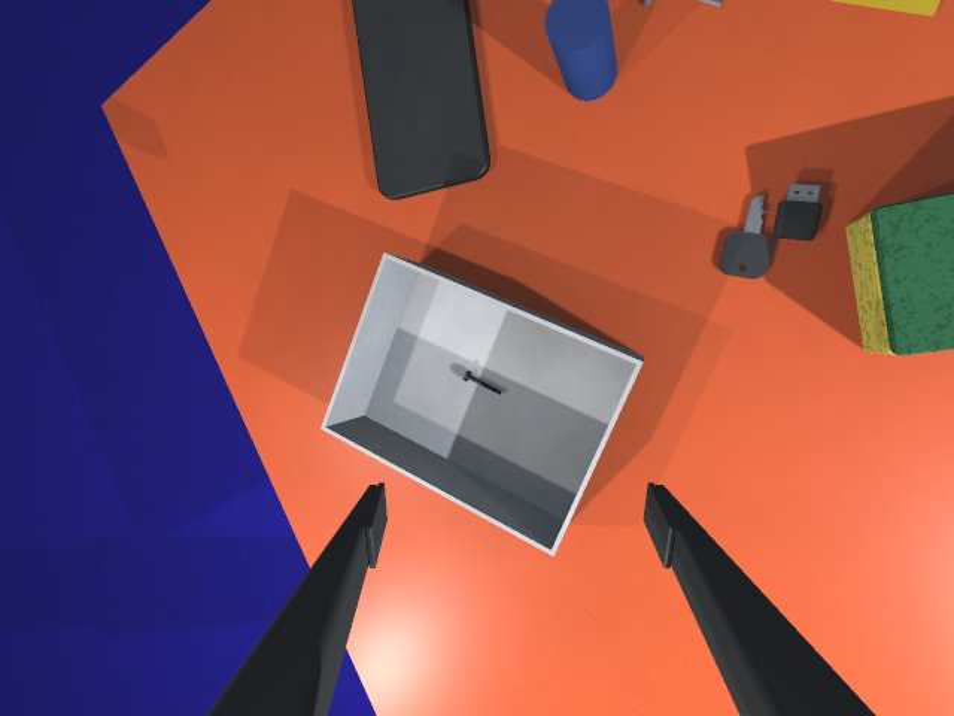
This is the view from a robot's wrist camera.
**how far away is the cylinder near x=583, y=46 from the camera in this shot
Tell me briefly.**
Approximately 26 centimetres.

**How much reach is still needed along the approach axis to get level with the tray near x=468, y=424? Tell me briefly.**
17 centimetres in the pointing direction.

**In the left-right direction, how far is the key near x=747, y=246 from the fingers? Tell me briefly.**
It comes to 13 centimetres right.

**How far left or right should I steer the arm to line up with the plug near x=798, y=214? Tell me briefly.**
15 centimetres right to line up with the plug near x=798, y=214.

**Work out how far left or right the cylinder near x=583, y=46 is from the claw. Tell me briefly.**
4 centimetres right or so.

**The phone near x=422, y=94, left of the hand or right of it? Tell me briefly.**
Should be left.

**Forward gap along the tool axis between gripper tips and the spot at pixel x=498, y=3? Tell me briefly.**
About 25 centimetres, forward only.

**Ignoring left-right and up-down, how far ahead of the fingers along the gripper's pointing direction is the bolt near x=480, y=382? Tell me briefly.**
It's 17 centimetres.

